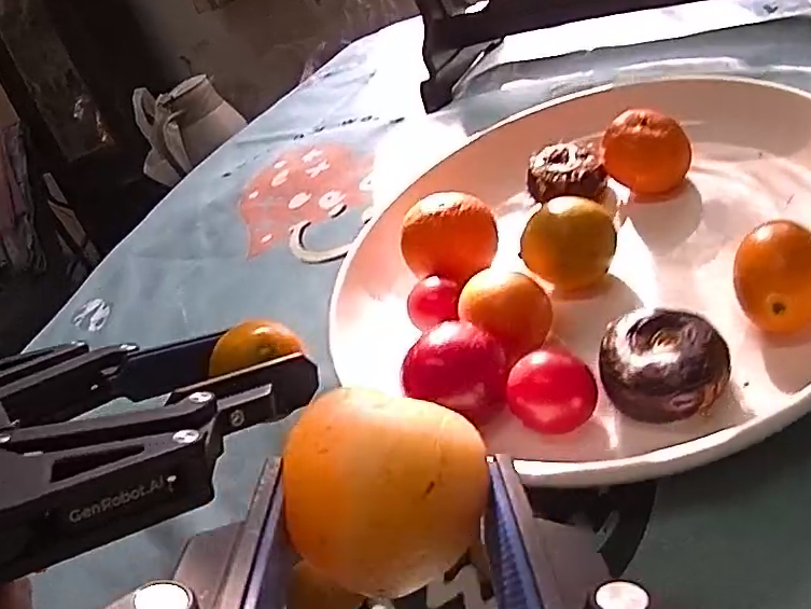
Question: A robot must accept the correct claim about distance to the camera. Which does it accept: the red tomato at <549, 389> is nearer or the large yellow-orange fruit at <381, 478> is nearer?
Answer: the large yellow-orange fruit is nearer

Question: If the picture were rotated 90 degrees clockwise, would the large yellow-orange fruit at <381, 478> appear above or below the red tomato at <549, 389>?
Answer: above

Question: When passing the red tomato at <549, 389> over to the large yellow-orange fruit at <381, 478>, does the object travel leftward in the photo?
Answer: yes

